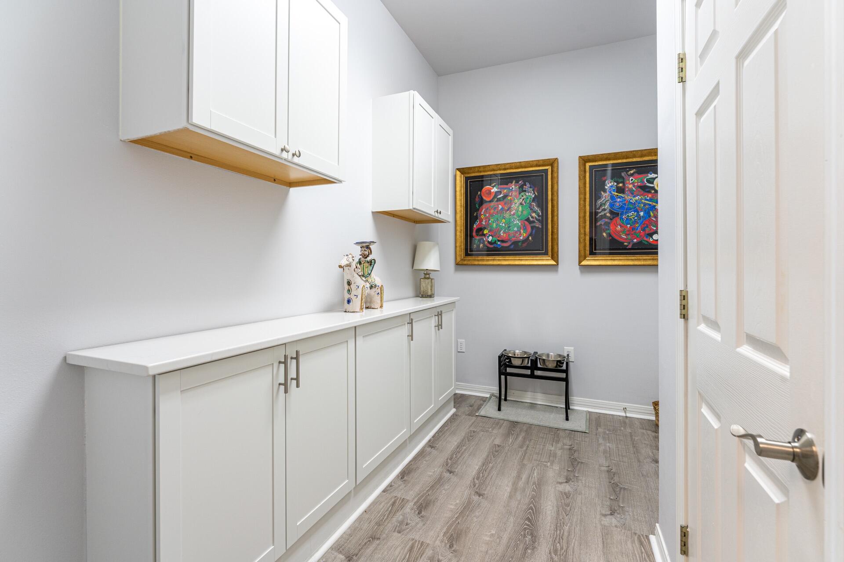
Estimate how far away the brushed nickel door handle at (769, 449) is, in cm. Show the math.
Edge pixels: (731, 426), (819, 468)
Actual span ≈ 14.8 cm
Span in the image = √((819 − 731)² + (468 − 426)²) = 98 px
Focal length ≈ 380 px
Distance from the camera = focal length × actual span ÷ span in the image = 380 × 14.8 ÷ 98 = 57.4 cm
